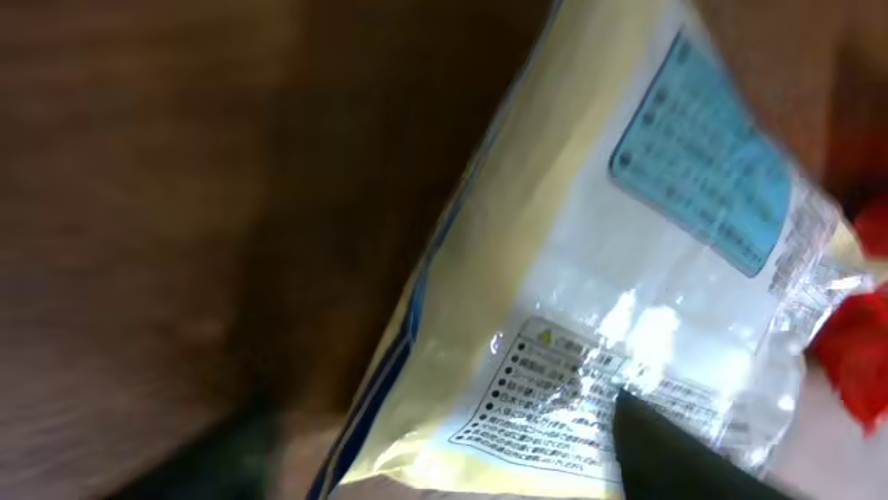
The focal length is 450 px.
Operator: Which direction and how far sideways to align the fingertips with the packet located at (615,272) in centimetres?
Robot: right 4
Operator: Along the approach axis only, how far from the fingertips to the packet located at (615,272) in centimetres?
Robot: 2
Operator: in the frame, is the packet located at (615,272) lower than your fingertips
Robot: no
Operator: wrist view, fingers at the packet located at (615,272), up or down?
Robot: up
